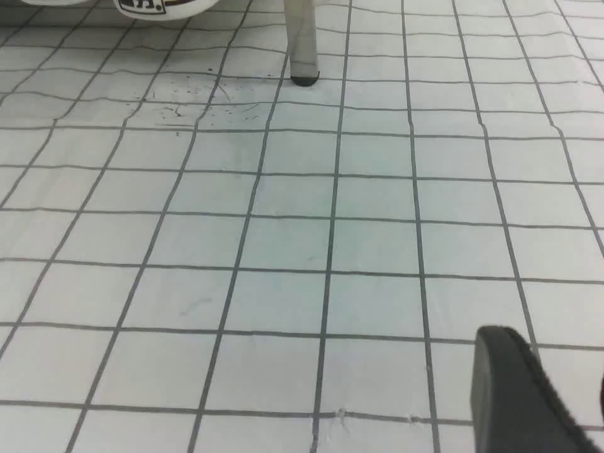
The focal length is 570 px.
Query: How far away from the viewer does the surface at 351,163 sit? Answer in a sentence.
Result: I'd say 35.9 cm.
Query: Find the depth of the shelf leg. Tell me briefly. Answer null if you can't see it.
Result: 41.0 cm from the camera.
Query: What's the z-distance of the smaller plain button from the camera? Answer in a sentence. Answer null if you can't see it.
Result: null
